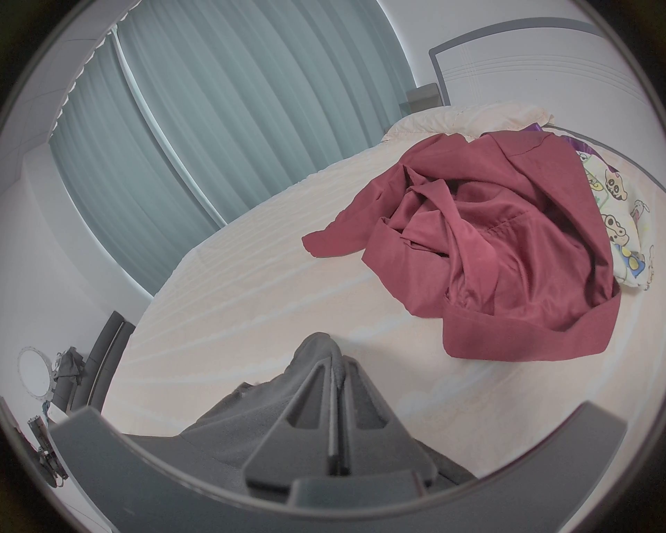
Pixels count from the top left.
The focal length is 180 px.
### How far is the point at (400,279) from me, looking through this camera (m)? Number only.
0.168

### closest to cam between the point at (174,195) and the point at (372,256)?
point at (372,256)

### The point at (211,122) is less than 0.35 meters from camera, true? Return a boolean.
False

### From the camera, how far is the point at (471,334) (m)? Number only.
0.099

### Given the point at (228,172) and the point at (461,350), return the one closer to the camera.
point at (461,350)

